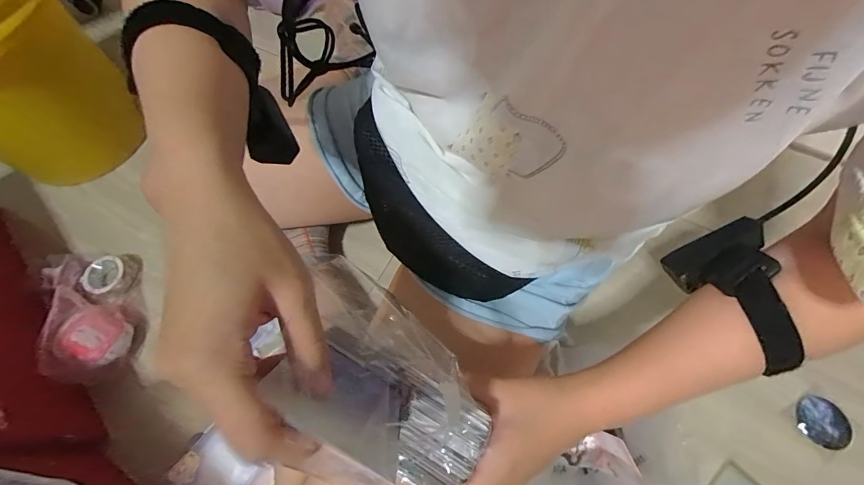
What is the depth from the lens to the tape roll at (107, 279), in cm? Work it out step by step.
Opposite edges: (79, 278), (141, 277)
Actual span parallel to the image plane ≈ 9.3 cm
Span in pixels = √((141 - 79)² + (278 - 277)²) = 62 px
Focal length ≈ 380 px
Depth = focal length · actual span / span in pixels = 380 · 9.3 / 62 = 57.0 cm
